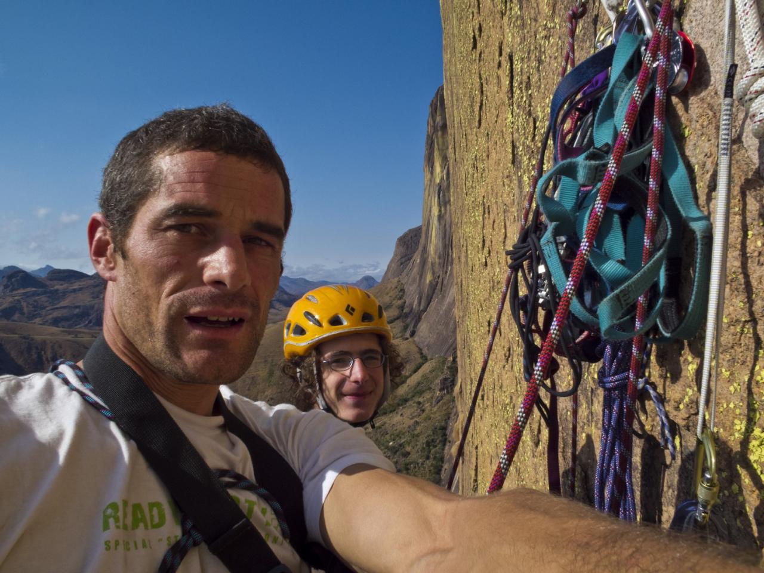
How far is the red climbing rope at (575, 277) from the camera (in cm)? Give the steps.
Edges: (670, 0), (491, 494)
Physical size ≈ 38.5 cm
Size in the image = √((670 - 491)² + (494 - 0)²) = 525 px
Focal length ≈ 530 px
Depth = focal length × physical size / size in the image = 530 × 38.5 / 525 = 38.9 cm
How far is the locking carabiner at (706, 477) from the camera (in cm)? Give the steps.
Edges: (705, 429), (705, 524)
Physical size ≈ 5.9 cm
Size in the image = 524 - 429 = 95 px
Depth = focal length × physical size / size in the image = 530 × 5.9 / 95 = 32.9 cm
